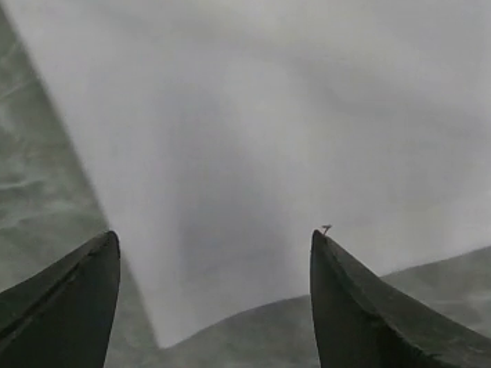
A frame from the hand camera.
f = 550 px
left/right shift for the white t-shirt seen at x=393, y=47	right: 6.0 cm
measured depth of the white t-shirt seen at x=393, y=47	18.4 cm
